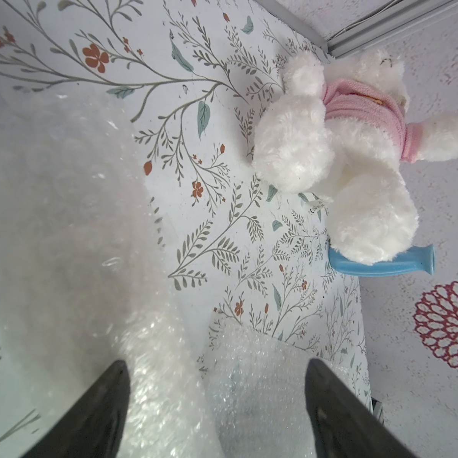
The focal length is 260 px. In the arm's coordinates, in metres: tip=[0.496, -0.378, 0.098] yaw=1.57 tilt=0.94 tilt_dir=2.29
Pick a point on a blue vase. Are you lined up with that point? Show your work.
Blue vase: at (415, 260)
Going straight down, the gripper lands at: (116, 325)
Offset right in the picture ≈ 0.361 m
Offset up in the picture ≈ 0.032 m
Picture right, in the arm's axes = (cos(yaw), sin(yaw)) = (cos(1.57), sin(1.57)) = (0.001, 1.000)
Picture up, in the arm's axes = (-sin(yaw), cos(yaw)) = (-1.000, 0.001)
Move = offset right · picture right + offset up · picture up = 0.361 · (0.001, 1.000) + 0.032 · (-1.000, 0.001) = (-0.032, 0.361) m
Goal = tip + move = (0.496, -0.378) + (-0.032, 0.361) = (0.464, -0.017) m
Length of the move = √((-0.032)² + 0.361²) = 0.362 m
Lined up (within 0.02 m)? 0.362 ≥ 0.02, so no
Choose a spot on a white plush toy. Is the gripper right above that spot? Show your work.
White plush toy: at (362, 134)
Going straight down, the gripper lands at: (116, 325)
Offset right in the picture ≈ 0.240 m
Offset up in the picture ≈ 0.166 m
Picture right, in the arm's axes = (cos(yaw), sin(yaw)) = (cos(1.57), sin(1.57)) = (0.001, 1.000)
Picture up, in the arm's axes = (-sin(yaw), cos(yaw)) = (-1.000, 0.001)
Move = offset right · picture right + offset up · picture up = 0.240 · (0.001, 1.000) + 0.166 · (-1.000, 0.001) = (-0.166, 0.240) m
Goal = tip + move = (0.496, -0.378) + (-0.166, 0.240) = (0.330, -0.138) m
Length of the move = √((-0.166)² + 0.240²) = 0.292 m
Lined up (within 0.02 m)? 0.292 ≥ 0.02, so no
